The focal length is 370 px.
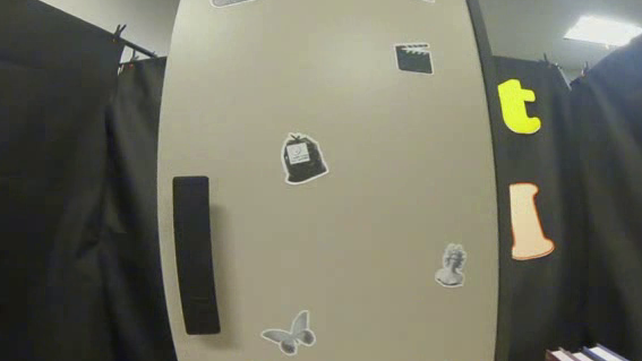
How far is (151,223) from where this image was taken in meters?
1.01

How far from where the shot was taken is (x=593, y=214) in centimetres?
109.1

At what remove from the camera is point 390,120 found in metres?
0.33

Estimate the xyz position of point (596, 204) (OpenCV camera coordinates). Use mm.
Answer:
(1008, 72, 1097)

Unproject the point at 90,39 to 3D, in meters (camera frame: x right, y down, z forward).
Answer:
(-0.827, -0.595, 1.033)

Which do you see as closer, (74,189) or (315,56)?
(315,56)

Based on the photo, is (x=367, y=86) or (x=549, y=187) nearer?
(x=367, y=86)

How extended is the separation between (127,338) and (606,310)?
155.0cm

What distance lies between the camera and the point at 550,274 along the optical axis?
3.560 feet

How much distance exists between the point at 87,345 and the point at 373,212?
0.99 metres

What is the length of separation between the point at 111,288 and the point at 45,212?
0.32 m

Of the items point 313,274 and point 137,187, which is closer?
point 313,274

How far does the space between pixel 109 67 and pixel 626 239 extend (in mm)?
1923

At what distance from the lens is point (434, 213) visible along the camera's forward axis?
333 mm

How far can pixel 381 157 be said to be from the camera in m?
0.33

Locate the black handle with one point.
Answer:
[195,254]

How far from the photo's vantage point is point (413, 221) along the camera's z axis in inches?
12.85

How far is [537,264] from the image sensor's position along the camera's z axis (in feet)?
3.63
